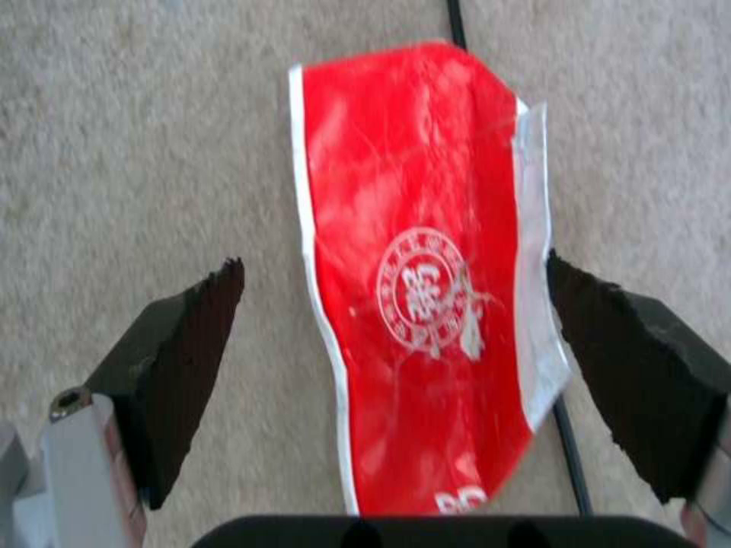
Range to the spot at pixel [23, 522]?
[A] 6.2cm
[B] 4.2cm
Answer: [A] 6.2cm
If you measured from the camera, would the spot at pixel [627, 237] or the spot at pixel [465, 366] be closer?
[A] the spot at pixel [627, 237]
[B] the spot at pixel [465, 366]
Answer: [B] the spot at pixel [465, 366]
Does the camera see the spot at pixel [159, 346] from a shorter distance than the spot at pixel [185, 54]?
[A] Yes
[B] No
Answer: [A] Yes
